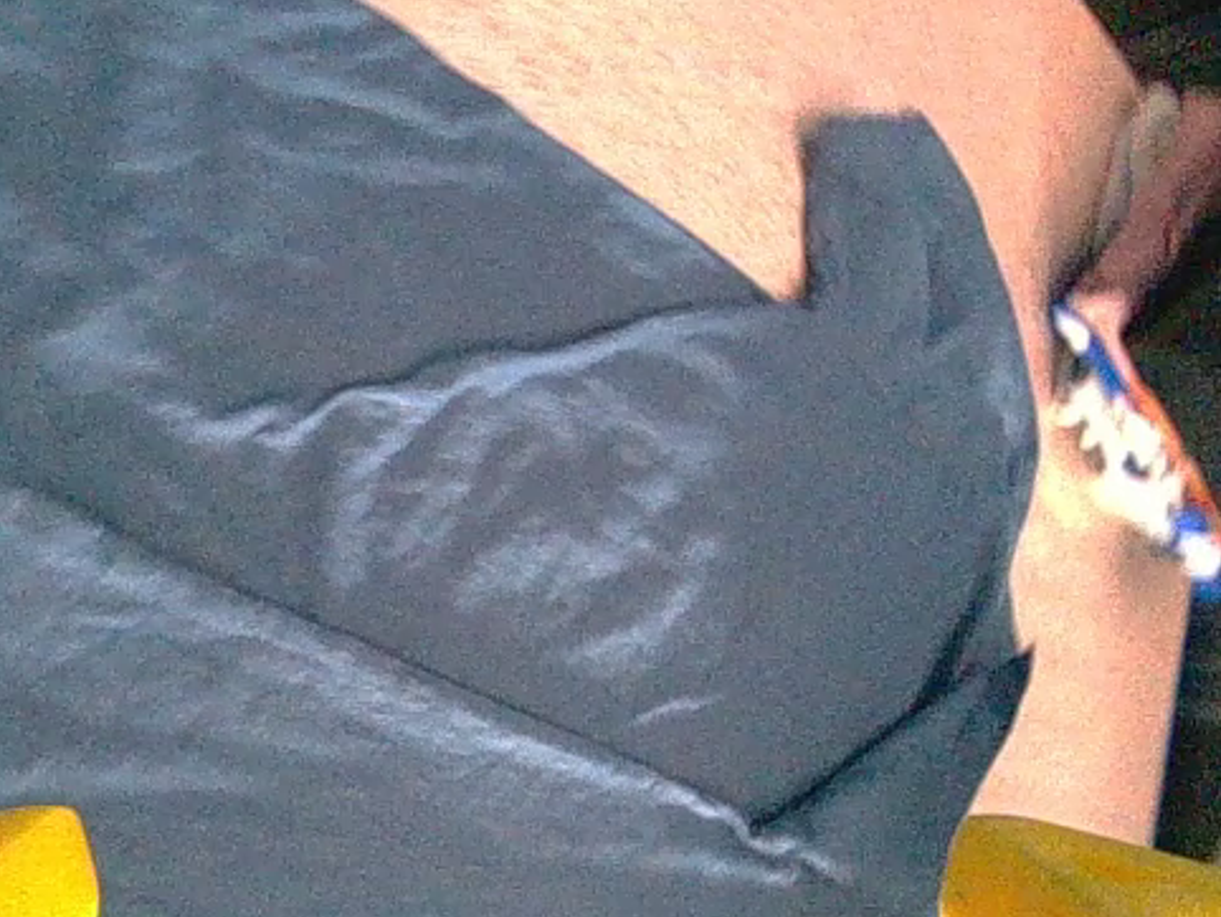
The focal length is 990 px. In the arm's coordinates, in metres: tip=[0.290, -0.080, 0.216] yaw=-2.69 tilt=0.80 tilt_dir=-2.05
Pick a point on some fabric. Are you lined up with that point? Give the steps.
Fabric: at (229, 452)
Going straight down, the gripper lands at: (14, 613)
Gap right in the picture ≈ 0.059 m
Gap up in the picture ≈ 0.043 m
Picture right, in the arm's axes = (cos(yaw), sin(yaw)) = (cos(-2.69), sin(-2.69)) = (-0.900, -0.436)
Picture up, in the arm's axes = (-sin(yaw), cos(yaw)) = (0.436, -0.900)
Move = gap right × picture right + gap up × picture up = 0.059 × (-0.900, -0.436) + 0.043 × (0.436, -0.900) = (-0.034, -0.064) m
Goal = tip + move = (0.290, -0.080) + (-0.034, -0.064) = (0.256, -0.144) m
Length of the move = √((-0.034)² + (-0.064)²) = 0.072 m
Lined up (within 0.02 m)? 0.072 ≥ 0.02, so no
